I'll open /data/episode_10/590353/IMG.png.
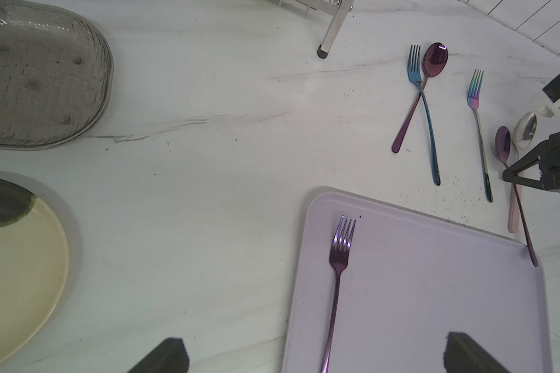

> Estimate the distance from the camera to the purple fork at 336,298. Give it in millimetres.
302 millimetres.
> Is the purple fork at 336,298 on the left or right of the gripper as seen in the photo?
Right.
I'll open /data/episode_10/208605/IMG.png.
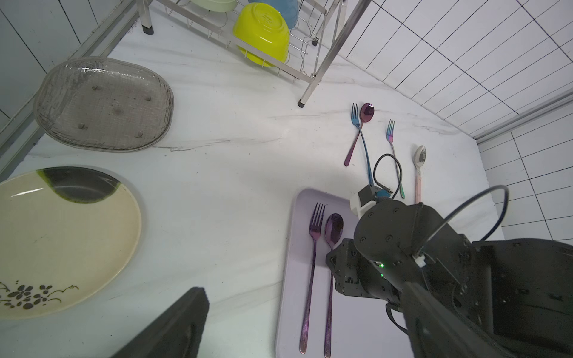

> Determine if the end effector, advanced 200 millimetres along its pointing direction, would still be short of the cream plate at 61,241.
No.
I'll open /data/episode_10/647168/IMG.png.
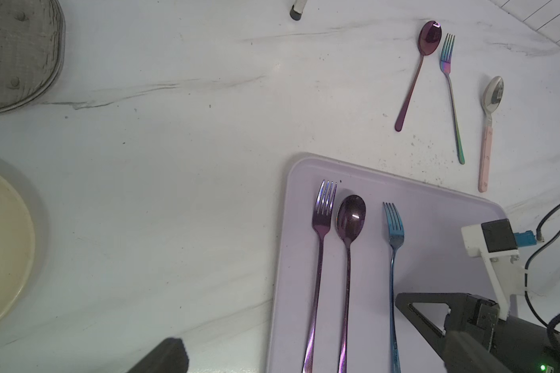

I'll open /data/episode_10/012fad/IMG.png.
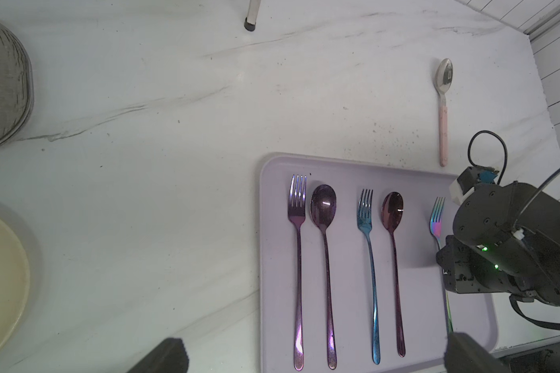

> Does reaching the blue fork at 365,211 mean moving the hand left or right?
Right.
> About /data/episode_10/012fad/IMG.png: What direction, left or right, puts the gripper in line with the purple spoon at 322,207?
Right.
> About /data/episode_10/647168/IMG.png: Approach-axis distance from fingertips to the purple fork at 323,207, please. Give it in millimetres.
219 millimetres.
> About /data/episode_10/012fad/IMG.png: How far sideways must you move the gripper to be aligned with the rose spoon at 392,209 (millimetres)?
Right by 136 millimetres.
